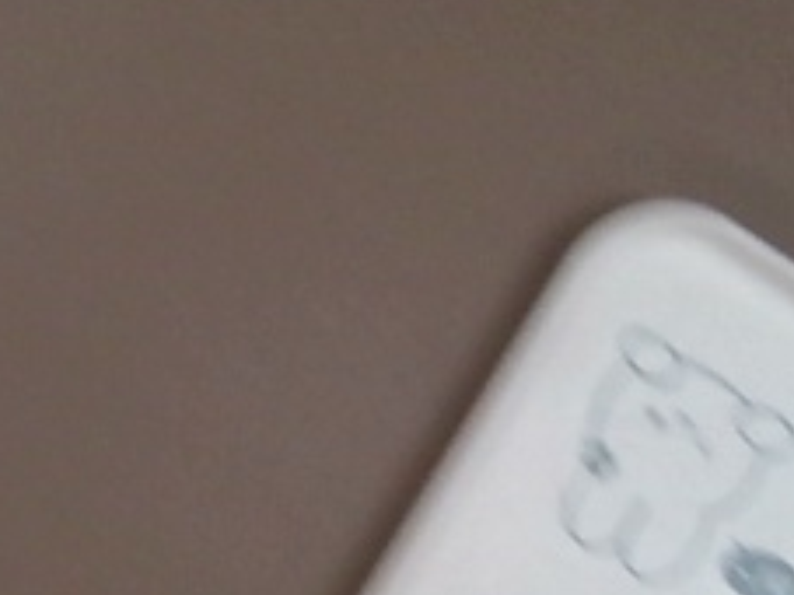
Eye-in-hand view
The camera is 14.8 inches above the table.
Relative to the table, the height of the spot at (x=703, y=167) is 0.0 inches.
